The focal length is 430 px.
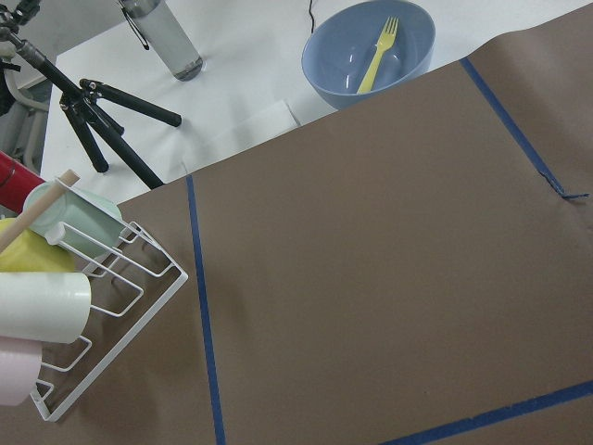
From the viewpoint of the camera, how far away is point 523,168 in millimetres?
442

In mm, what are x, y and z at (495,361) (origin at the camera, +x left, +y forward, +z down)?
(-175, 380, 120)

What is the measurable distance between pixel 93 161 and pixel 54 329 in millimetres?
381

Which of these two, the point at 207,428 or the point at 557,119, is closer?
the point at 207,428

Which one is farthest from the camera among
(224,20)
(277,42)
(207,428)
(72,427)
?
(224,20)

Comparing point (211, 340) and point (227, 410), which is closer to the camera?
point (227, 410)

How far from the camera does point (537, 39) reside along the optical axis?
0.496 meters

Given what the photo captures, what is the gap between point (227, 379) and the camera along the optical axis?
42.8cm

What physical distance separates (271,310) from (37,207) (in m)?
0.237

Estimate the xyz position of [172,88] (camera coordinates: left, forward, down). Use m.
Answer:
(0.215, 0.745, -0.236)

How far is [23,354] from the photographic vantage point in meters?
0.348

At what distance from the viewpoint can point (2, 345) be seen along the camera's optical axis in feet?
1.123

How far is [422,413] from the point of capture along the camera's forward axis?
377 mm

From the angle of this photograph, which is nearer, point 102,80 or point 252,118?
point 252,118

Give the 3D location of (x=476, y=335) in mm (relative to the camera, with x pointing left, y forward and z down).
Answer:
(-163, 391, 100)

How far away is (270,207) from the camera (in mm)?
492

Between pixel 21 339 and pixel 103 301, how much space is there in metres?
0.137

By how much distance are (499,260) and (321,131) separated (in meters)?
0.243

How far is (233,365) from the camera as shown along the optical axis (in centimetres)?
43.2

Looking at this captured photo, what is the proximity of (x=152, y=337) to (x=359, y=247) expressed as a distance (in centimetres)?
24.1

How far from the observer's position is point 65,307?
357 millimetres

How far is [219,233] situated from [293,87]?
29.8 centimetres

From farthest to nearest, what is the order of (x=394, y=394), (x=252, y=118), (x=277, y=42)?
(x=277, y=42), (x=252, y=118), (x=394, y=394)
